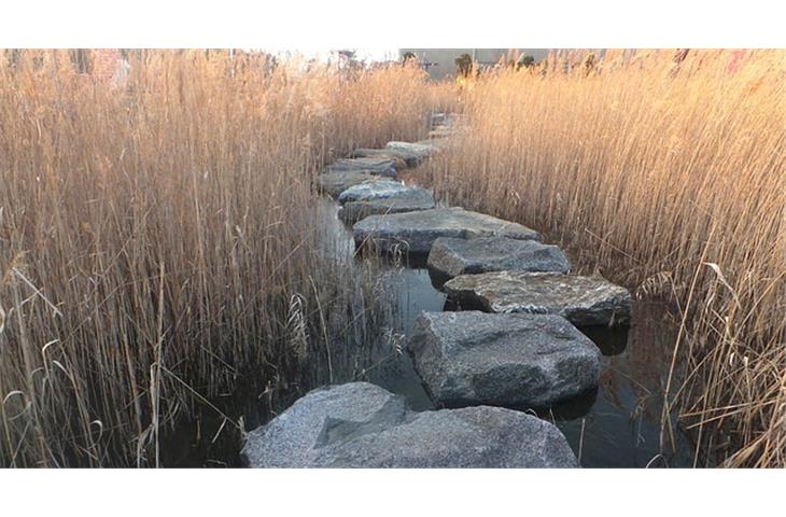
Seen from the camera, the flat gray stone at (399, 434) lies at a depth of 1.92 meters.
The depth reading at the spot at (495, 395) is 2.21 meters.
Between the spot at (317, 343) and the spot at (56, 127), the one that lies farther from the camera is the spot at (317, 343).
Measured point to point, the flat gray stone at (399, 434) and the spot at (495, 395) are 0.40 meters apart.
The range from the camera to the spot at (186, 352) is 2.27 meters.
